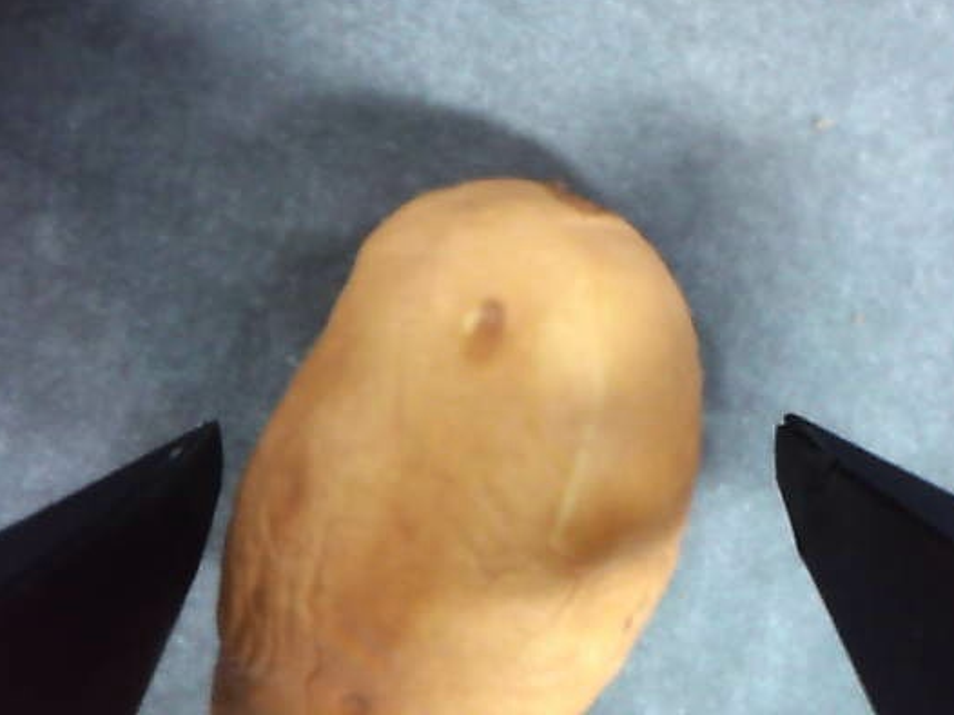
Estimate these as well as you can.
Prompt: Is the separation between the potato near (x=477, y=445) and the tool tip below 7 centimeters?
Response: Yes

